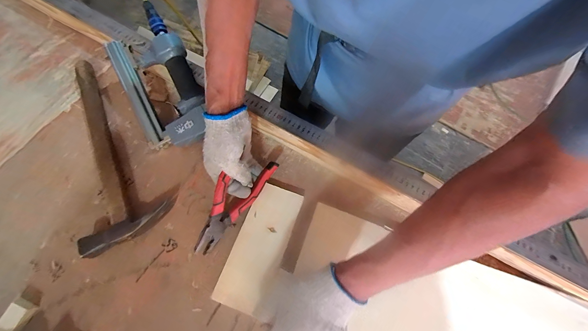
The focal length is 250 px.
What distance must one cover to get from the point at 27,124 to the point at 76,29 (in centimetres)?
24.5

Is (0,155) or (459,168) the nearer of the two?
(0,155)

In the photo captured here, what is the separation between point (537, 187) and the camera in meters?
0.21

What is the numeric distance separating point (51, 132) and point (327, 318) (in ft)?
1.98

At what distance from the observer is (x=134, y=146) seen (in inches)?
19.16

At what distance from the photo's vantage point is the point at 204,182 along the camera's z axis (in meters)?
0.47

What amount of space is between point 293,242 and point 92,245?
31.7cm

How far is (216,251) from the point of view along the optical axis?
420 mm

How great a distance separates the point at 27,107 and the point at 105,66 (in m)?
0.17

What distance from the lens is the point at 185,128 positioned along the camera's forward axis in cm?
44.0

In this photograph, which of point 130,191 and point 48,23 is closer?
point 130,191

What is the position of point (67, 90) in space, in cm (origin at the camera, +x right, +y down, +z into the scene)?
(-46.7, -15.4, 52.3)

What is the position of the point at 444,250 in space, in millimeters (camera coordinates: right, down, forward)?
(152, 86, 256)

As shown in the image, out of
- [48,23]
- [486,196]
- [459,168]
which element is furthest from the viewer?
[459,168]

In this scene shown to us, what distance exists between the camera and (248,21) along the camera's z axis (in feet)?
1.18

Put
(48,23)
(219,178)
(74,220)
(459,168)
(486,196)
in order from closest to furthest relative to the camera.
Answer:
(486,196), (219,178), (74,220), (48,23), (459,168)

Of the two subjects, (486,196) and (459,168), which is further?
(459,168)

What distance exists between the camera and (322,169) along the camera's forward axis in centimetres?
47.6

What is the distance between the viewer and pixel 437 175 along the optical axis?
51.60 inches

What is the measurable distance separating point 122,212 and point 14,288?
200 mm

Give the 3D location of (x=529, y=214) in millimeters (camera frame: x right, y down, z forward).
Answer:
(205, 42, 220)

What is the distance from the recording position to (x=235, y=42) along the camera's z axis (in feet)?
1.18

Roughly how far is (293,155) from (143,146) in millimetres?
290
